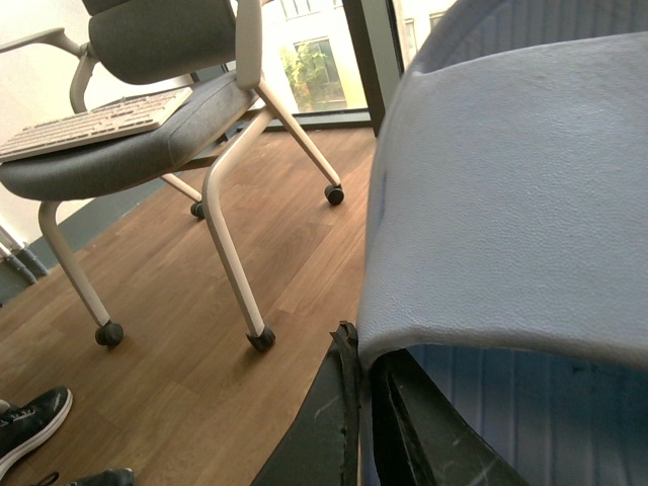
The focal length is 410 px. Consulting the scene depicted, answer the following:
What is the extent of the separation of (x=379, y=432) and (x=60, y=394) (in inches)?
40.56

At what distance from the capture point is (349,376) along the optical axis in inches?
2.90

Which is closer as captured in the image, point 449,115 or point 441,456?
point 441,456

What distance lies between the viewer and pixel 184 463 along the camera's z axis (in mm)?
701

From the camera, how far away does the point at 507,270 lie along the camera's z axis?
66 millimetres

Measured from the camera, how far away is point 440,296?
7.0 centimetres

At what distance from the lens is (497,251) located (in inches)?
2.69

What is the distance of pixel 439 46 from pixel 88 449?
37.51 inches

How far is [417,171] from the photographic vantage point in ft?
0.292

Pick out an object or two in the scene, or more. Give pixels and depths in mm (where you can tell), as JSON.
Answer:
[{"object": "black sneaker", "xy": [30, 417], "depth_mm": 815}, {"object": "grey office chair", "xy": [167, 46]}, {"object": "keyboard", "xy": [91, 122]}]

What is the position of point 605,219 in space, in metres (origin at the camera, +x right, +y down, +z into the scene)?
(0.045, -0.005, 0.064)

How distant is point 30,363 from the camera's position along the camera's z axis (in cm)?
107.3

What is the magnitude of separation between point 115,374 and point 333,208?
28.52 inches

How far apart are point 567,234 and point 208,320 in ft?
3.252

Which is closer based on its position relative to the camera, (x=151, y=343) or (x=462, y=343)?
(x=462, y=343)

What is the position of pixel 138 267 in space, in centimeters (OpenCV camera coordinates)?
(-61.0, 6.3, 132.3)

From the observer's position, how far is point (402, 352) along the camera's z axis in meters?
0.077

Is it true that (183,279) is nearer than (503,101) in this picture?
No
